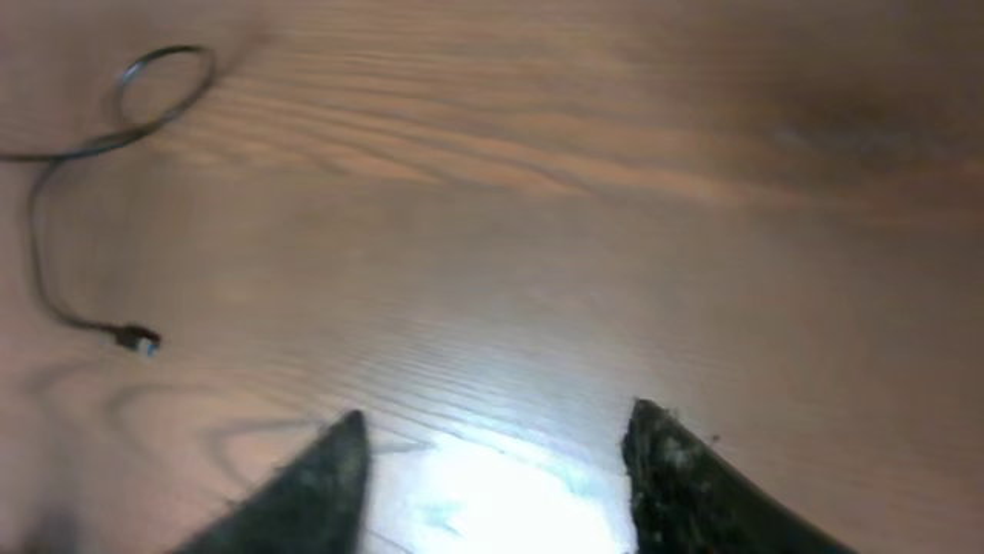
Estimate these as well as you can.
end effector approach distance the plug @ (139, 342) = 279mm
left/right shift for the plug @ (139, 342) = 294mm left
